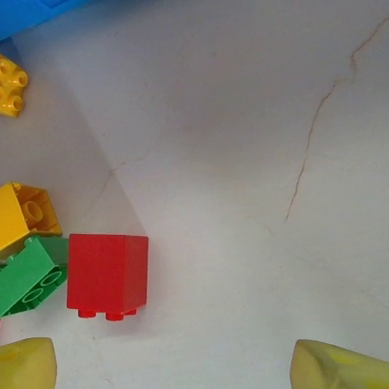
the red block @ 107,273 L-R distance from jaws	32 mm to the left
